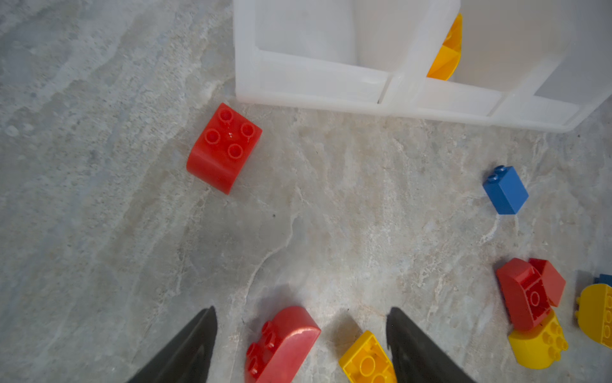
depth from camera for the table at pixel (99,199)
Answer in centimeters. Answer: 13.5
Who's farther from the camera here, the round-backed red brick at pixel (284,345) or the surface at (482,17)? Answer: surface at (482,17)
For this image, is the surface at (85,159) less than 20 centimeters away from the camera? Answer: Yes.
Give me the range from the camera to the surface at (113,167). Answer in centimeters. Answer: 13.9
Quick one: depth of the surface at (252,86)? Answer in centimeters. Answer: 13.3
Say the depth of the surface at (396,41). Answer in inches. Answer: 6.0
